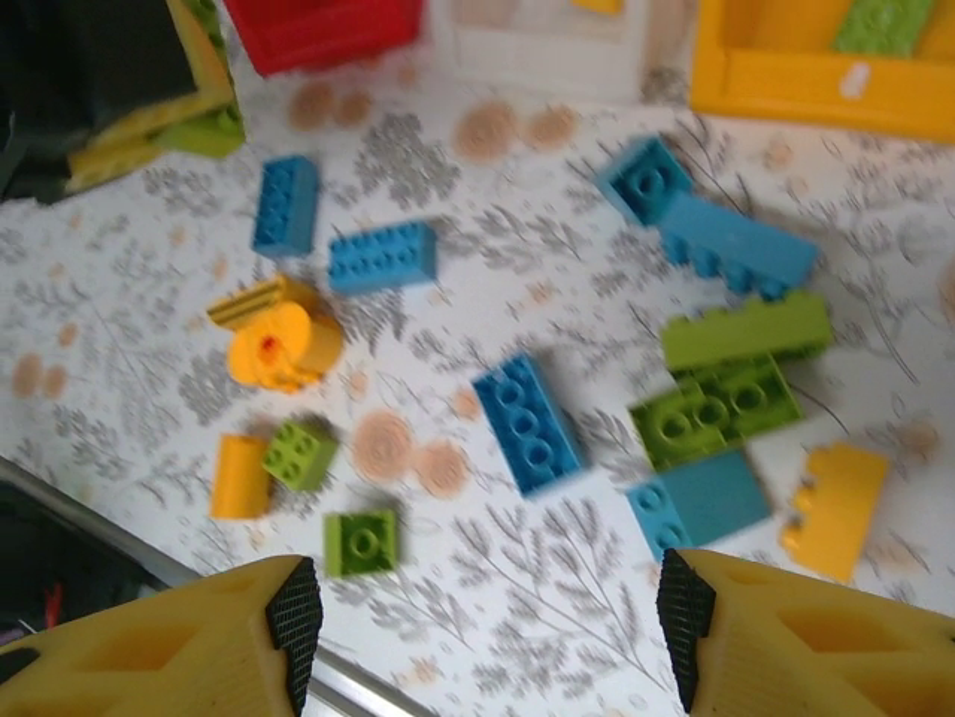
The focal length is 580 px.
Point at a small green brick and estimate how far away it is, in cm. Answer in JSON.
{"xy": [363, 538], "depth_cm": 30.2}
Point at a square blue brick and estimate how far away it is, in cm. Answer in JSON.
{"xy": [697, 504], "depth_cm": 23.0}
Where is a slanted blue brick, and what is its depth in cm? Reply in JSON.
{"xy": [539, 444], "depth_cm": 27.6}
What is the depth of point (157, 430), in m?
0.406
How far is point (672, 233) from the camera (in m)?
0.258
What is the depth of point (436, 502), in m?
0.310
